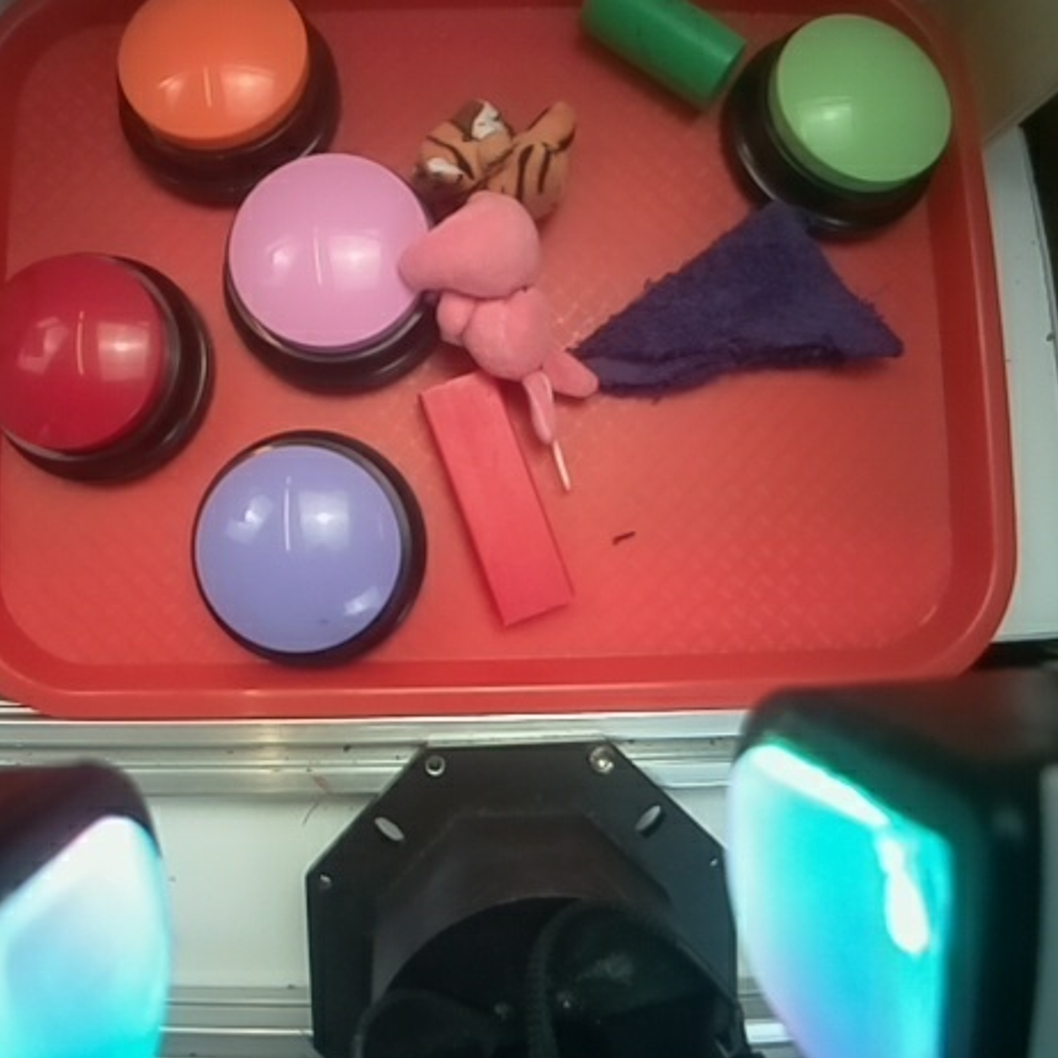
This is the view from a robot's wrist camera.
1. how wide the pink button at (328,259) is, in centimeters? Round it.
6 centimeters
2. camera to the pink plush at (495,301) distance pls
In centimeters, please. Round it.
25 centimeters
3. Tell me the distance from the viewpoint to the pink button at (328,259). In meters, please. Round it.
0.25 meters
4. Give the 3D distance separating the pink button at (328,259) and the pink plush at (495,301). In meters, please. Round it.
0.06 meters
